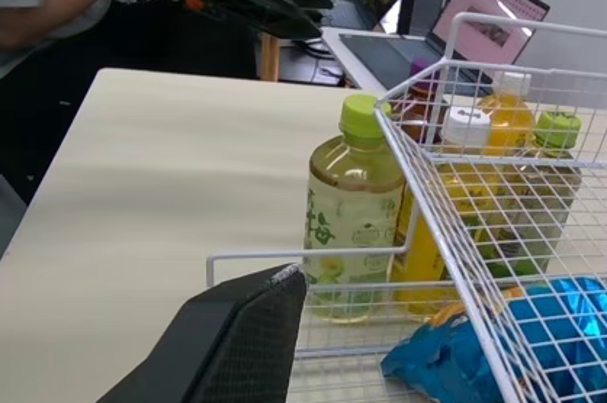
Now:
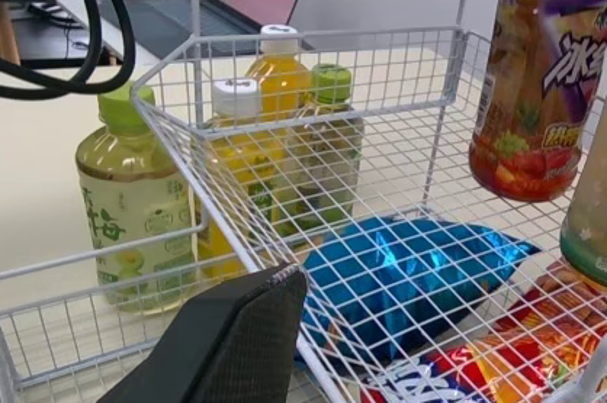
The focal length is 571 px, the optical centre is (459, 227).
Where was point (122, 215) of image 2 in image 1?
[336, 221]
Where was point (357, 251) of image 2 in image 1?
[559, 310]
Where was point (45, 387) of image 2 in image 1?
hidden
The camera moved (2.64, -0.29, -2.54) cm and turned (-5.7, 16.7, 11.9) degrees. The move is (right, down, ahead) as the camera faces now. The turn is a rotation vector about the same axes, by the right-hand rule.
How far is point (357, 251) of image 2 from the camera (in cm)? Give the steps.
In image 1: (559, 310)
Lens distortion: small
Without the rotation = (559, 310) rotated by (5.7, -16.7, -11.9) degrees = (401, 247)
Disparity in x = 401 - 357 = 44 px
Pixels from centre = 401 - 459 = -58 px
Depth = (focal length * move right - pixels from centre * move ahead) / disparity = (571 * 2.64 - (-58) * (-2.54)) / 44 = (1507.44 - 147.32) / 44 = 1360.12 / 44 = 30.9 cm
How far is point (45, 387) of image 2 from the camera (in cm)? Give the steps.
In image 1: hidden, so can't triangulate
Depth ~ 31.8 cm
